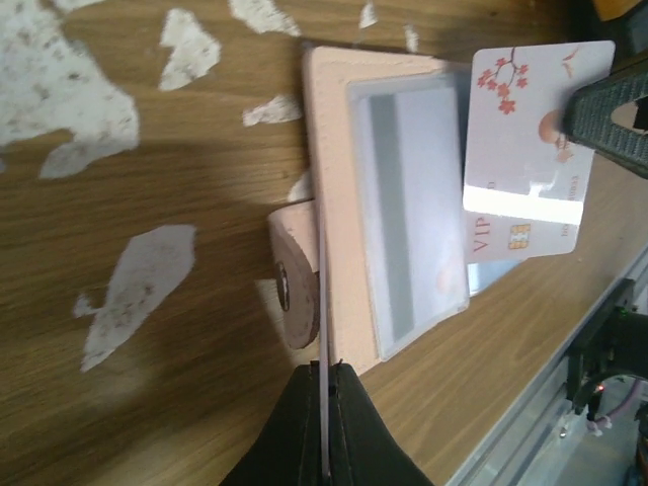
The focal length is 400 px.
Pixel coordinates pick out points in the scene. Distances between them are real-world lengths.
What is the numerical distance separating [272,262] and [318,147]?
3.5cm

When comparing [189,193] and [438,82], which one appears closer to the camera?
[189,193]

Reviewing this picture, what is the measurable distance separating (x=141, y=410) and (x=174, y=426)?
0.011 metres

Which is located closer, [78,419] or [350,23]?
[78,419]

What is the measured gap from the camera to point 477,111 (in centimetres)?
14.8

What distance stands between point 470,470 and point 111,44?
25.9 cm

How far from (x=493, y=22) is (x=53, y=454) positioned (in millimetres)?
225

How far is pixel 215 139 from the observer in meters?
0.097

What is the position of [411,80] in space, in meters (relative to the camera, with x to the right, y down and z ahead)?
(0.030, -0.055, 0.132)

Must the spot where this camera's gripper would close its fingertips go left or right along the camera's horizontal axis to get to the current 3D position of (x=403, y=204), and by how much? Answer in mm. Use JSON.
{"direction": "right", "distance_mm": 27}

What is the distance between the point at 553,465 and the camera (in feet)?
1.098

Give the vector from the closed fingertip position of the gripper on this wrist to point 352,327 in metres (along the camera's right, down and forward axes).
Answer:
(0.009, -0.009, 0.032)

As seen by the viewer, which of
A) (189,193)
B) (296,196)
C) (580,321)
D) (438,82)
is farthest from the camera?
(580,321)

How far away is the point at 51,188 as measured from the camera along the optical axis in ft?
0.247

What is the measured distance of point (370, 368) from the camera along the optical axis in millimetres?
136

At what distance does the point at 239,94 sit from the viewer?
3.93 inches

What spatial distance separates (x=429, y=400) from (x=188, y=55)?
169mm

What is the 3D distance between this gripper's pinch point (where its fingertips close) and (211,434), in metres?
0.036

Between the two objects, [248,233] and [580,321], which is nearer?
[248,233]

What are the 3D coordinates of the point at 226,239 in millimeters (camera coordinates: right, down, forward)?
(-25, -2, 102)

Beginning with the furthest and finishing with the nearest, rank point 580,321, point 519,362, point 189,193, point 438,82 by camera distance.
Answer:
point 580,321, point 519,362, point 438,82, point 189,193

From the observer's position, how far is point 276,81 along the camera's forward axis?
0.350 feet

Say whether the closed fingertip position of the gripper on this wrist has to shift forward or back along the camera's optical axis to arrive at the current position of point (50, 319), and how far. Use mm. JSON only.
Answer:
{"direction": "back", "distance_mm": 17}

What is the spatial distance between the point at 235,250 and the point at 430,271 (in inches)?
3.17

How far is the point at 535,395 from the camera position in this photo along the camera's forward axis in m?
0.291

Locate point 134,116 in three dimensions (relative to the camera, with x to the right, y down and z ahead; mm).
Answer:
(-40, -28, 84)

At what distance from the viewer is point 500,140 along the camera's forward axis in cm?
15.3
